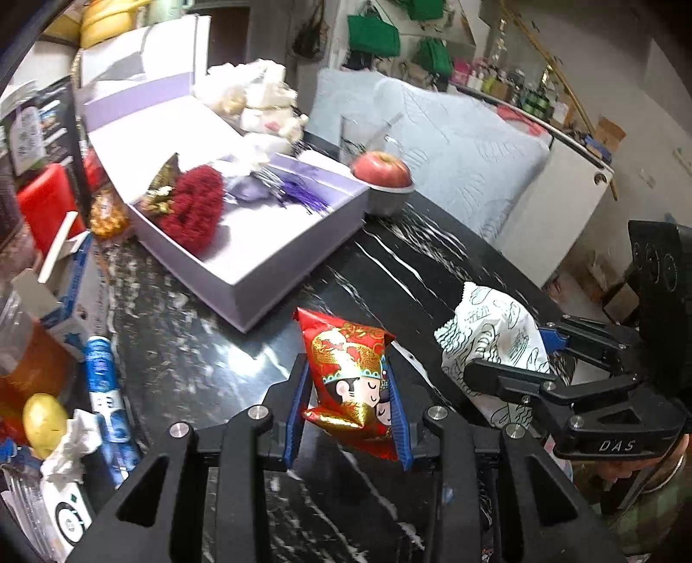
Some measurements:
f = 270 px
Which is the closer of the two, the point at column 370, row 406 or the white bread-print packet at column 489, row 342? point at column 370, row 406
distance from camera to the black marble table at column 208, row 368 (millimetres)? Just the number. 191
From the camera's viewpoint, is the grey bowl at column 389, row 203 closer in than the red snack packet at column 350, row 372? Nope
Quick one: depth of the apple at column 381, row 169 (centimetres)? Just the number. 31.2
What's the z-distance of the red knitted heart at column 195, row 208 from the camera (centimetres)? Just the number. 23.7
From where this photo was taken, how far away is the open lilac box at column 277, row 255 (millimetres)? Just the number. 213
